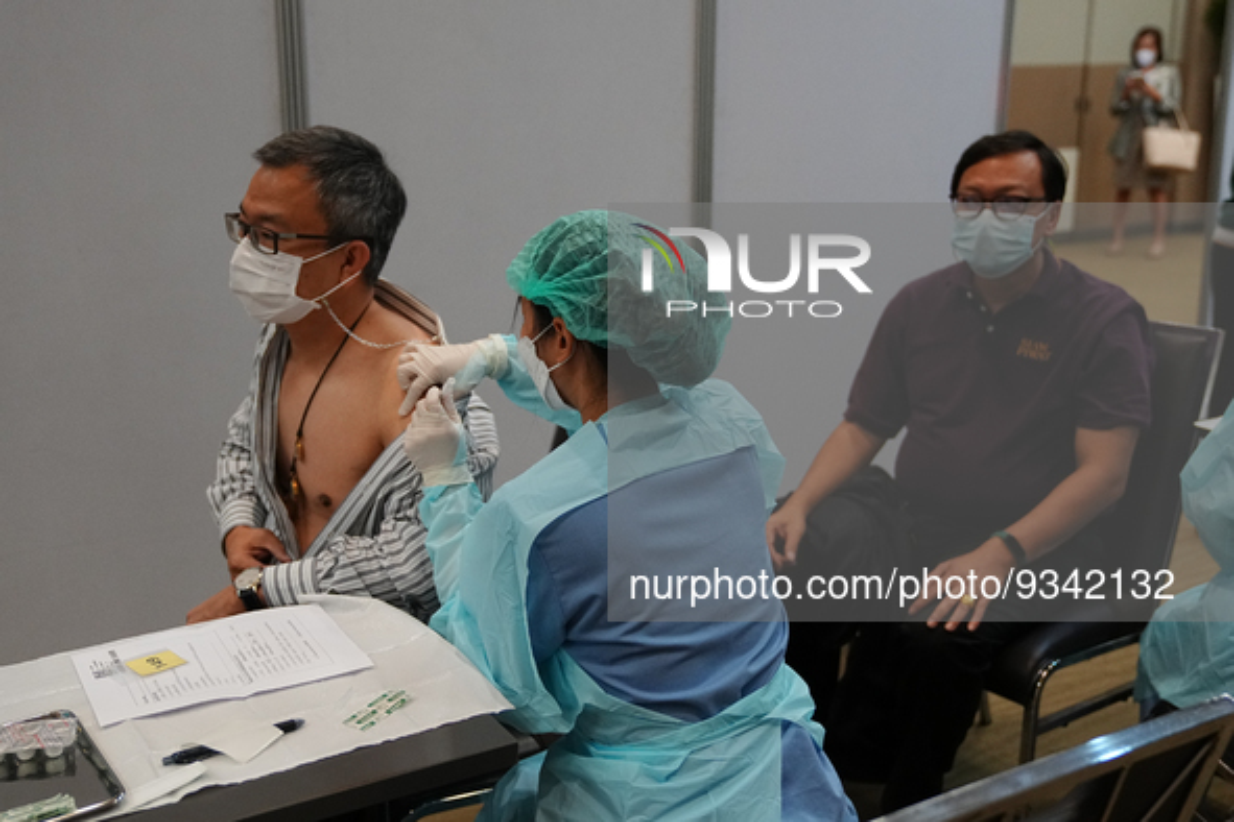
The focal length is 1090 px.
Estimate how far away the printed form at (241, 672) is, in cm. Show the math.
Edge pixels: (83, 691), (347, 635)
Physical span ≈ 31.8 cm
Apparent span = √((347 - 83)² + (691 - 635)²) = 270 px
Depth = focal length × physical span / apparent span = 1090 × 31.8 / 270 = 128.4 cm
